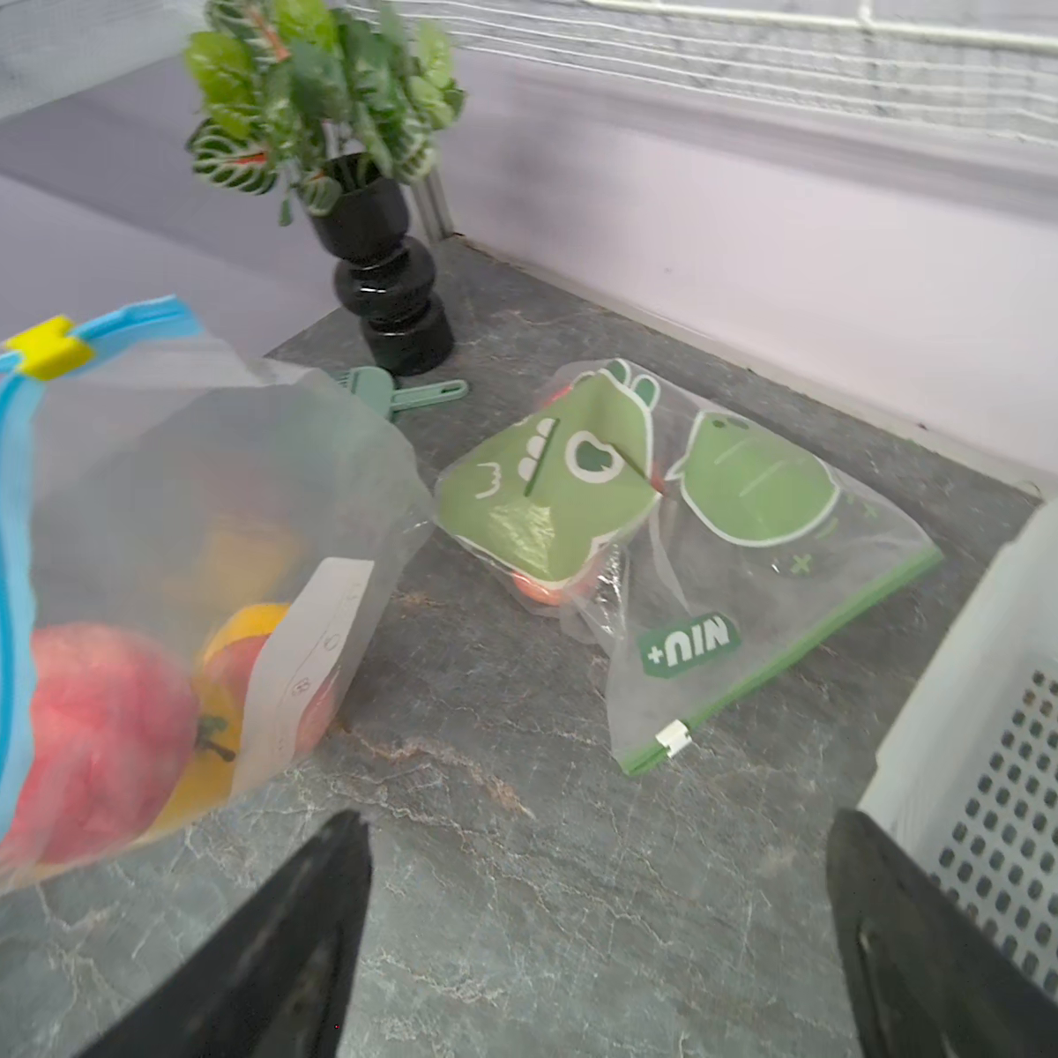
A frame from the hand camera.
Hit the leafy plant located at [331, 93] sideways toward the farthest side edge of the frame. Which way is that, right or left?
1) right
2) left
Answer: 1)
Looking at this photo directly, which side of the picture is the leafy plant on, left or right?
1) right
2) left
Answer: 2)
